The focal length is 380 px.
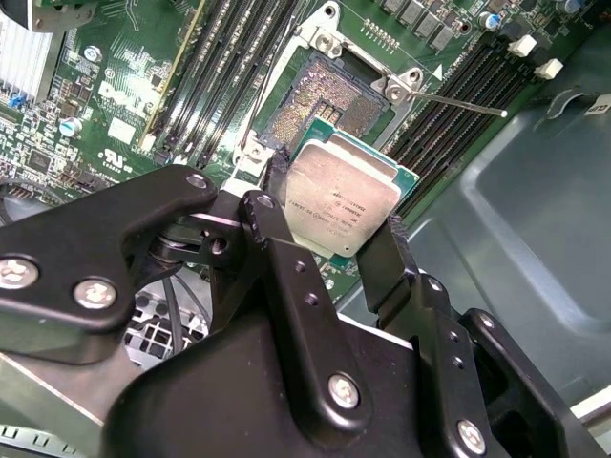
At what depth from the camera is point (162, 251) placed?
0.327 feet

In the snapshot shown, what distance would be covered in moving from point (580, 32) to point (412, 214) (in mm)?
129

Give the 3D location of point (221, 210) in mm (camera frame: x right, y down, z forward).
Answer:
(-24, -5, 110)

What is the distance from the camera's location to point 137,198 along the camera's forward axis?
0.287 ft

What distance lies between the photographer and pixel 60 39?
188 mm

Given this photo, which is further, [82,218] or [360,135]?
[360,135]

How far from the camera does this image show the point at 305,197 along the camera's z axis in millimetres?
144

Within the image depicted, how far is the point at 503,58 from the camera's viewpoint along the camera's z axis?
19.4 cm

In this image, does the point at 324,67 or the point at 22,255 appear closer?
the point at 22,255

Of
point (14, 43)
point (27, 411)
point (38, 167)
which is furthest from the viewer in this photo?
point (38, 167)

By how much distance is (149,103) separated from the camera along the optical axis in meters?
0.210

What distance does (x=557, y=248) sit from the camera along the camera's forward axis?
16.0 centimetres

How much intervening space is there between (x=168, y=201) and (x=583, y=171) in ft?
0.577

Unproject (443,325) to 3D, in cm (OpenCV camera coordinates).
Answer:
(3.6, 2.6, 9.7)

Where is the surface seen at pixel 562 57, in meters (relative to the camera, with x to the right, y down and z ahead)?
(0.137, -0.090, 0.199)

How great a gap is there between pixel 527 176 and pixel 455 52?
0.074 m

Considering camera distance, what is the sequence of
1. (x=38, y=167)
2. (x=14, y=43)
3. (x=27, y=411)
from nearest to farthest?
(x=27, y=411) → (x=14, y=43) → (x=38, y=167)

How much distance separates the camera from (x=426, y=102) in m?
0.211

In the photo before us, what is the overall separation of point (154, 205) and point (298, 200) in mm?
66

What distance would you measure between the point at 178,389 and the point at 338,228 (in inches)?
4.06

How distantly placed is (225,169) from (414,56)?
0.407ft

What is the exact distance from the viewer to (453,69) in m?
0.201

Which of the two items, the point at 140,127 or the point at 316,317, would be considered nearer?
the point at 316,317
